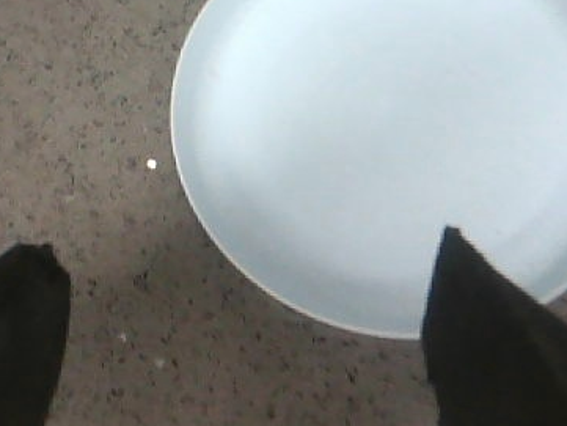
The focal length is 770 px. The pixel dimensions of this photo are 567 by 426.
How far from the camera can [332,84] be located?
0.324m

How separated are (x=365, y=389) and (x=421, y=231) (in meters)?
0.063

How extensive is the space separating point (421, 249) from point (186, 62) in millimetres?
120

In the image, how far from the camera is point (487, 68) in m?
0.325

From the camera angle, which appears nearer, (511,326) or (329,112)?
(511,326)

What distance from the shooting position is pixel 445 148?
316 millimetres

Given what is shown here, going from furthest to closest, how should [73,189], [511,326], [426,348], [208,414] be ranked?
[73,189], [208,414], [426,348], [511,326]

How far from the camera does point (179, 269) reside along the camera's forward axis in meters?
0.312

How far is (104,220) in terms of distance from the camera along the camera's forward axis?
318 mm

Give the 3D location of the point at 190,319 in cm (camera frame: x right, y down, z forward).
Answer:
(-3.6, 4.2, 30.7)

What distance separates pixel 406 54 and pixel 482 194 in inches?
2.65

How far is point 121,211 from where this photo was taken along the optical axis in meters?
0.318

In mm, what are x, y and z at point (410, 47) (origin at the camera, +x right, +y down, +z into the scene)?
(55, -71, 328)

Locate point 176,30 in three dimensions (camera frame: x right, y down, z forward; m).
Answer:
(-0.048, -0.081, 0.337)

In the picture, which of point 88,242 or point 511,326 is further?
point 88,242

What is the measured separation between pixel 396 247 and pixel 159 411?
110 mm

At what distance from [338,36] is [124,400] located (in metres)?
0.171

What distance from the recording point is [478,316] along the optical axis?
103 mm

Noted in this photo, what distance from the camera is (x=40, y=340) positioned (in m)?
0.106

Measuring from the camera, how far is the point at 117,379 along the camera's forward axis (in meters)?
0.302

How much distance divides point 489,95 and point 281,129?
3.43 inches

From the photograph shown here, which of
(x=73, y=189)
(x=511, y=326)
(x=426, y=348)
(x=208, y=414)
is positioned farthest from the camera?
(x=73, y=189)
